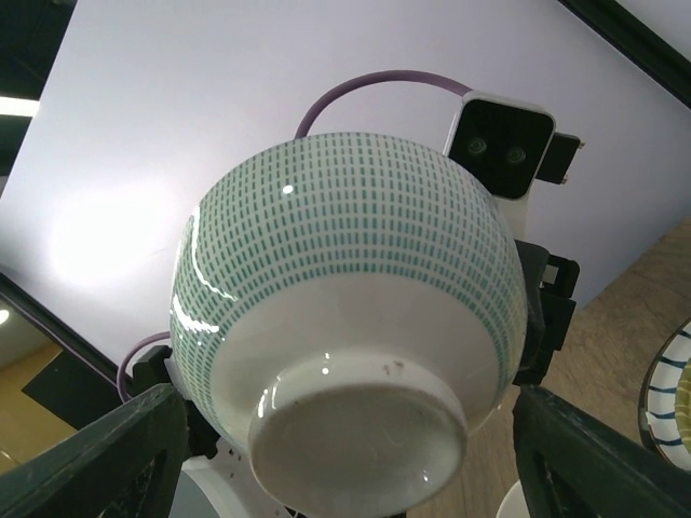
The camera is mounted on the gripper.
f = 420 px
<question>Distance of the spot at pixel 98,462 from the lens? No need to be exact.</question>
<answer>0.06 m</answer>
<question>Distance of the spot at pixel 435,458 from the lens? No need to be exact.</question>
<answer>0.09 m</answer>
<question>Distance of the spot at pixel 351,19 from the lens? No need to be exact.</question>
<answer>0.62 m</answer>
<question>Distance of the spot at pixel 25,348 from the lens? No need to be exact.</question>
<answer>2.58 m</answer>
